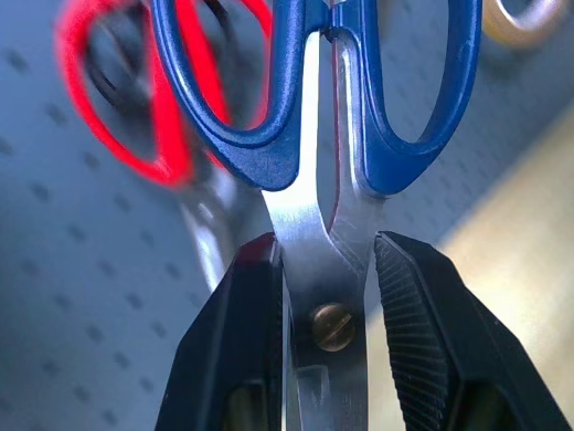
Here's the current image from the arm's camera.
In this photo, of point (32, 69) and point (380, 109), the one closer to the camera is point (380, 109).
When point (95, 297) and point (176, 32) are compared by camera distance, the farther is point (95, 297).
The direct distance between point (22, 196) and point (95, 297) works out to 6.1 cm.
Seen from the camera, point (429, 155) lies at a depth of 9.7 cm.
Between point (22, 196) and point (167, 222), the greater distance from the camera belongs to point (167, 222).
